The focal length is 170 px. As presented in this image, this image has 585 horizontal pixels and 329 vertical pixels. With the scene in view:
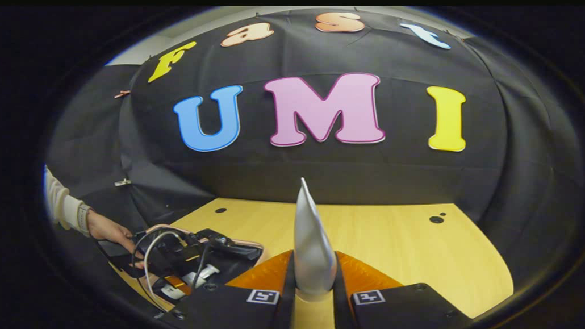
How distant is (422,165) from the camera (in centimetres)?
49.7

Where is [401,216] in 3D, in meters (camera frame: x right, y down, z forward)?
(0.387, 0.197, 0.494)

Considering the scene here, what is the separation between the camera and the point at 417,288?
0.147 feet

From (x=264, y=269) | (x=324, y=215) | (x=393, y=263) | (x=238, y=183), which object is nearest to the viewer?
(x=264, y=269)

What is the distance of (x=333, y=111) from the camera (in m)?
0.519

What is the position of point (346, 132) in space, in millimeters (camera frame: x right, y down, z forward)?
(170, -126, 536)

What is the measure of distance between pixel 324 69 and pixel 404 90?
0.277 metres

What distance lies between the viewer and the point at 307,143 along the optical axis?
0.587m

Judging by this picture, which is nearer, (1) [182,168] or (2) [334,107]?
(2) [334,107]

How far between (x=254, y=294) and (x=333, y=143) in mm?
550

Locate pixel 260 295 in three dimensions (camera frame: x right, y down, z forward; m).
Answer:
(-0.019, 0.069, 0.058)

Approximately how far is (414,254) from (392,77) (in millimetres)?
625

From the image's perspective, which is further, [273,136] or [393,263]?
[273,136]

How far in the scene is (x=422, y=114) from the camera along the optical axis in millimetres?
433

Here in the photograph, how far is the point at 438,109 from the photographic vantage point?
39.9cm

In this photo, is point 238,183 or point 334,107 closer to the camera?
point 334,107

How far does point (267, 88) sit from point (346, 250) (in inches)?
24.63

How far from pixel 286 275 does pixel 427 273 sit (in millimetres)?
392

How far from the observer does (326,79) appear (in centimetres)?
48.6

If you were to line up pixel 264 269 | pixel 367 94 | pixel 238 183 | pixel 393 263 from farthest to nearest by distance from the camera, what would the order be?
pixel 238 183 > pixel 367 94 > pixel 393 263 > pixel 264 269

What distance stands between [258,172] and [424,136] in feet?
2.150

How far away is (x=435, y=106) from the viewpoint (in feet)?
1.315

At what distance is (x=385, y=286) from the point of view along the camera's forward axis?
6.1 centimetres
